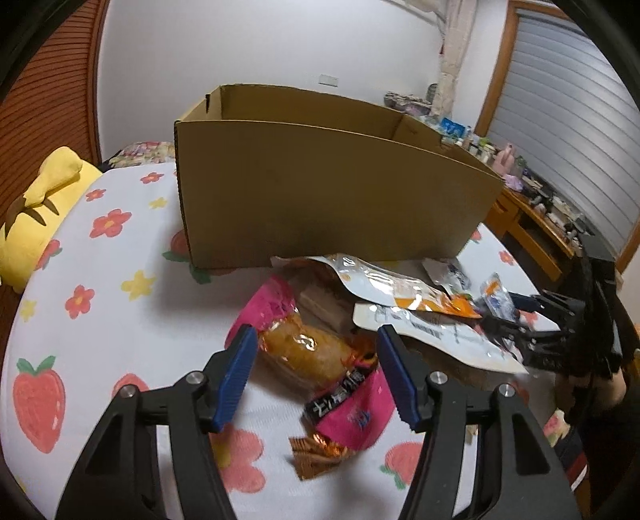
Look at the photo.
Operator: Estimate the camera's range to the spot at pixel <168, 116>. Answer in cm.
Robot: 141 cm.
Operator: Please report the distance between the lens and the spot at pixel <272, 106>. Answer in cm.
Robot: 30 cm.
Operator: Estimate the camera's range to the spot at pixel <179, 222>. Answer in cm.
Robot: 23 cm.
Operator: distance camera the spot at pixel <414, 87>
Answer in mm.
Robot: 1759 mm.
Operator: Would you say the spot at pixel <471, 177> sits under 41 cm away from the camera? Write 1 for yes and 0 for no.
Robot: 1
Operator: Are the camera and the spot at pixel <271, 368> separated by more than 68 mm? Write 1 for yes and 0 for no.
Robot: 1
